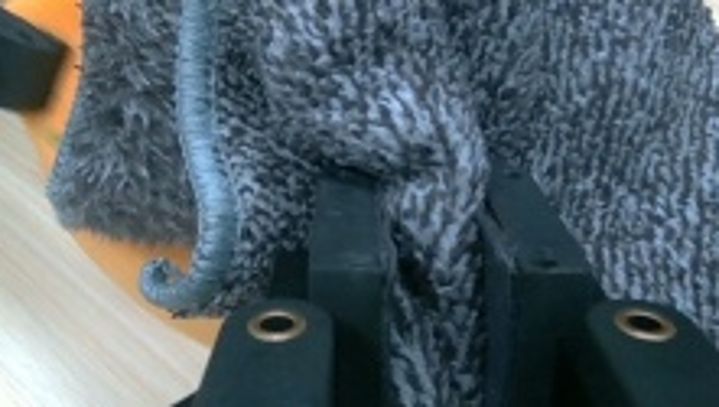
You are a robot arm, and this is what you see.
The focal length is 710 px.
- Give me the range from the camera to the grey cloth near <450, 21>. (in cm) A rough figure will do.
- It's roughly 9 cm from the lens.
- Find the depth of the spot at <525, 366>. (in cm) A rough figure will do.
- Estimated at 8 cm.
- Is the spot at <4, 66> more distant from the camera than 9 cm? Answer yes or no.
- yes
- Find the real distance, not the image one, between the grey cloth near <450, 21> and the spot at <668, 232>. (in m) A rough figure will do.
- roughly 0.05 m
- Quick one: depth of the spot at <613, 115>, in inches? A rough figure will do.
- I'd estimate 4 in.
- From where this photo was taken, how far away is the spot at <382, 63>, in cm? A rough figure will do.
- I'd estimate 9 cm.
